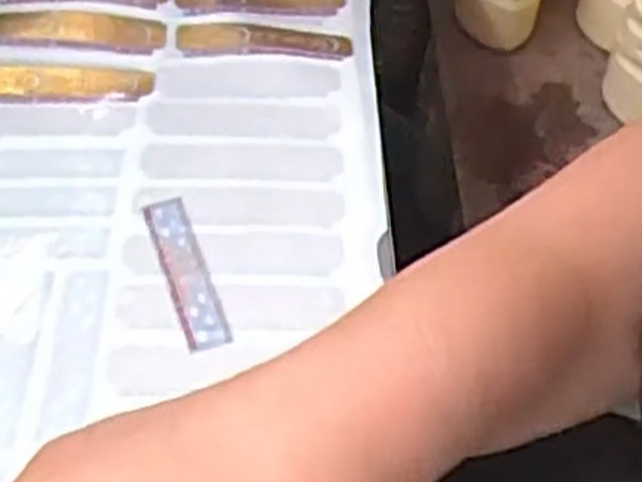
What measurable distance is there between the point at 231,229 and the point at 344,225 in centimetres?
5.0

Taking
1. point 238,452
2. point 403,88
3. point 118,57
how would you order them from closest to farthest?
point 238,452 → point 118,57 → point 403,88

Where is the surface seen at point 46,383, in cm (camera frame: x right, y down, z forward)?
(-10.5, 5.4, 40.1)

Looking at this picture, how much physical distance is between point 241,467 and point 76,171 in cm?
28.3

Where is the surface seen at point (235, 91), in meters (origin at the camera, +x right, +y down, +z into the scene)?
(-0.043, -0.075, 0.514)

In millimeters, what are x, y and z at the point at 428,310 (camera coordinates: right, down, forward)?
(27, 17, 260)

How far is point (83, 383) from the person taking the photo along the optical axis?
40.2 cm

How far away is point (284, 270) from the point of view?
0.44 meters

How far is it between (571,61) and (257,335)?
0.68 m

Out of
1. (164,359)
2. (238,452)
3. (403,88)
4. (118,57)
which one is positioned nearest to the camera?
(238,452)

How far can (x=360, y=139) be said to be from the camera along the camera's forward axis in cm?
49.3

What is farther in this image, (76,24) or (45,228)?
(76,24)

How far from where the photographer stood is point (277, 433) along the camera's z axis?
229 mm

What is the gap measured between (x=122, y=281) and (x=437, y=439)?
8.76 inches

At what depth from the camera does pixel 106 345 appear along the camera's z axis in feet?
1.35

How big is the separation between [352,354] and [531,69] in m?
0.78

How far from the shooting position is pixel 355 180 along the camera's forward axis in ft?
1.56

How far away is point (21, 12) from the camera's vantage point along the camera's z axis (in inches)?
20.85

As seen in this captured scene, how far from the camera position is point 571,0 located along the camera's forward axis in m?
1.07

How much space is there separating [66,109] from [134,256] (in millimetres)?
104

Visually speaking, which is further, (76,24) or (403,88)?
(403,88)

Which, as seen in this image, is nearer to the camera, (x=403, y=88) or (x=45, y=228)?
(x=45, y=228)

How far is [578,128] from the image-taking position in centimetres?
93.2
